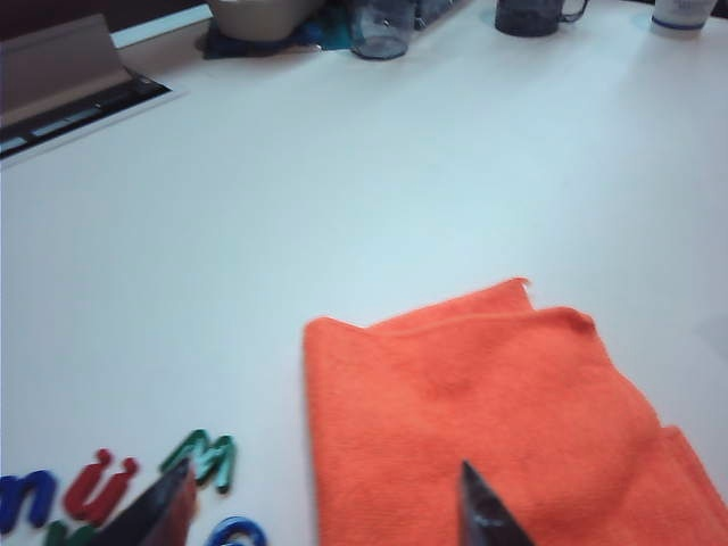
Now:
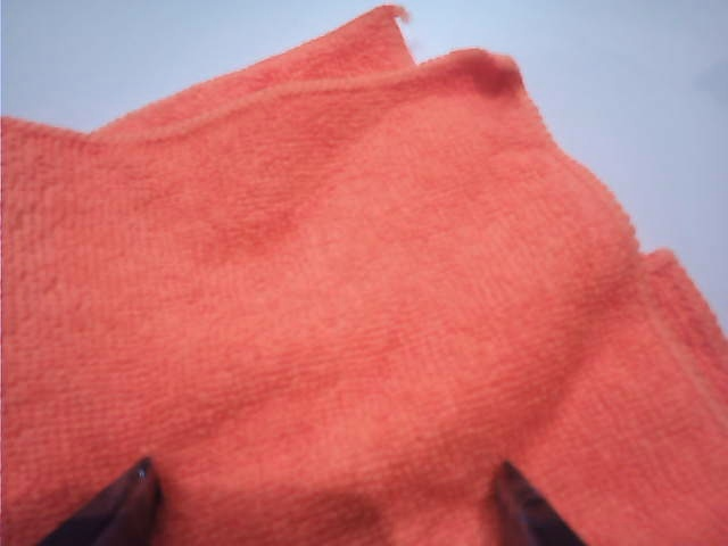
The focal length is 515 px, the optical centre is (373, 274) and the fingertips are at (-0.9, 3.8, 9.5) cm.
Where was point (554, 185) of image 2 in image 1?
[613, 387]
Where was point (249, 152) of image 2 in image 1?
[447, 348]
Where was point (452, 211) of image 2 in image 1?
[557, 392]
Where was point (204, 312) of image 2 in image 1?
[427, 426]
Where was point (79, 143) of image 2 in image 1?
[367, 336]
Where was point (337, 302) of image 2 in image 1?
[498, 431]
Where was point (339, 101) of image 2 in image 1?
[493, 326]
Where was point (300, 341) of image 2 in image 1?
[481, 448]
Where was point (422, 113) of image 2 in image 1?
[539, 336]
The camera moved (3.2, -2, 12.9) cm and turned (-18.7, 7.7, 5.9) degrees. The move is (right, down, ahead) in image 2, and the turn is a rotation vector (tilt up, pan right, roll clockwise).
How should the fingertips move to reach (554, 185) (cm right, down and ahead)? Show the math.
Match in image 1: (613, 387)
Lens distortion: small, but the point shifts too little to triangulate reliably
Depth by eye ~ 13.1 cm
Right of the camera = (x - centre x) * depth / focal length = (554 - 373) * 13.1 / 515 = 4.6 cm
Down from the camera = (y - centre y) * depth / focal length = (185 - 274) * 13.1 / 515 = -2.3 cm
Offset = (right, down, depth) - fingertips = (4.6, -2.3, 13.1) - (-0.9, 3.8, 9.5) = (5.5, -6.1, 3.6) cm
If I closed now, would that point be between the fingertips? no
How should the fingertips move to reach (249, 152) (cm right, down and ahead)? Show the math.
Match in image 1: (447, 348)
Lens distortion: small
Corrected for the turn = (447, 348) rotated by (18.7, -7.7, -5.9) degrees = (376, 174)
Disparity in x = 376 - 249 = 127 px
Pixels from centre = 376 - 373 = 3 px
Depth = (focal length * move right - pixels from centre * move ahead) / disparity = (515 * 3.2 - 3 * 12.9) / 127 = (1648 - 38.7) / 127 = 1609.3 / 127 = 12.7 cm
Right of the camera = (x - centre x) * depth / focal length = (249 - 373) * 12.7 / 515 = -3.1 cm
Down from the camera = (y - centre y) * depth / focal length = (152 - 274) * 12.7 / 515 = -3.0 cm
Offset = (right, down, depth) - fingertips = (-3.1, -3.0, 12.7) - (-0.9, 3.8, 9.5) = (-2.2, -6.8, 3.2) cm
If I closed now, would that point be between the fingertips? no
